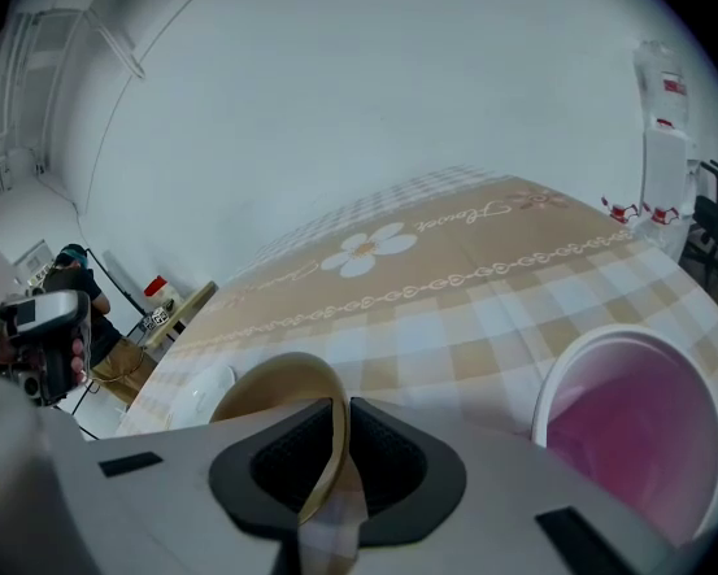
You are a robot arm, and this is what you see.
depth of the point at x=252, y=270
No need to be exact.
0.62m
At what distance from the camera does the point at x=275, y=229 appear? No need to be exact.
0.94m
Find out if the point at x=153, y=284 is farther than 2m from the camera
(Y/N)
N
depth check: the point at x=384, y=125 vs the point at x=339, y=251, which is farther
the point at x=384, y=125
Quick one: the point at x=382, y=347 or the point at x=336, y=136, which is farther out from the camera?
the point at x=336, y=136
